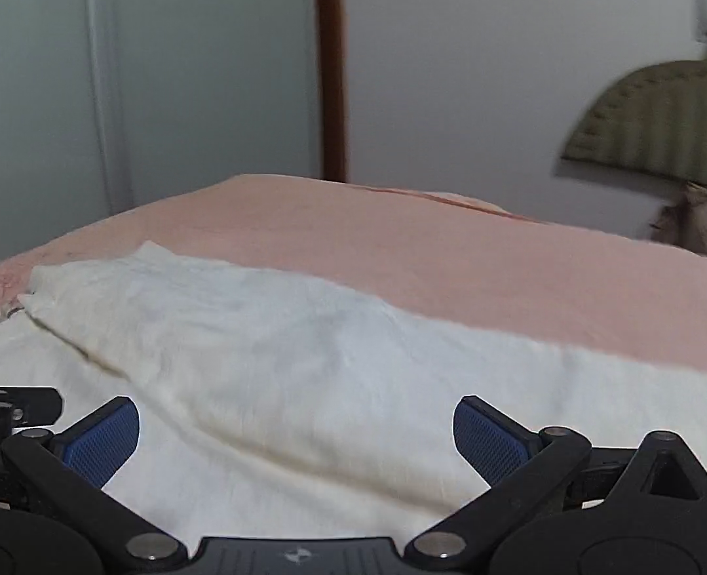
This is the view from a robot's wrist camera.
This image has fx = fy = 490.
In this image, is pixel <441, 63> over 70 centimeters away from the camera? yes
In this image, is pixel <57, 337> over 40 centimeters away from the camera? no
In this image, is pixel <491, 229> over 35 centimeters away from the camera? yes
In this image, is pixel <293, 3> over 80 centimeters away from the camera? yes
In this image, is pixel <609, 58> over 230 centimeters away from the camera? no
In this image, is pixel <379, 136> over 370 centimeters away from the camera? no
